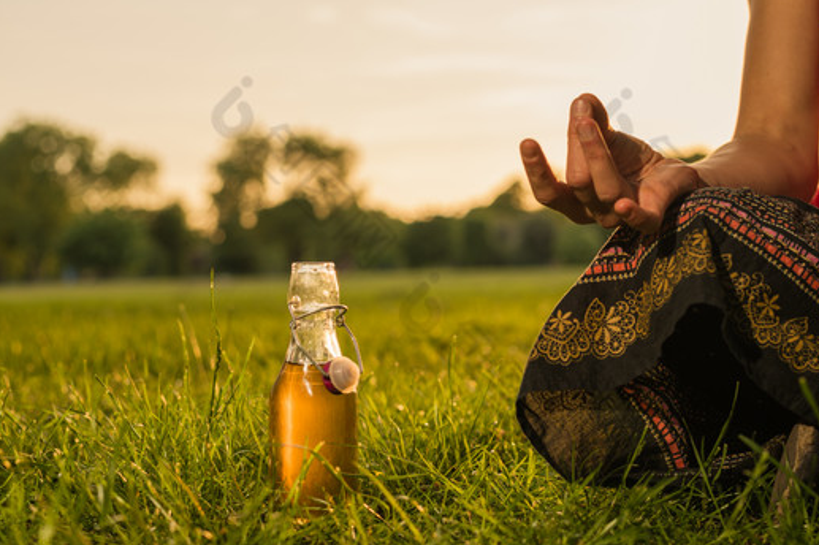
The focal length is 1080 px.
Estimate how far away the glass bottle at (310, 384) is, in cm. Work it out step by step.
Opposite edges: (322, 262), (310, 506)
Actual size ~ 17.4 cm
Apparent size = sqrt((322 - 310)**2 + (506 - 262)**2) = 244 px
Depth = focal length * actual size / apparent size = 1080 * 17.4 / 244 = 77.0 cm
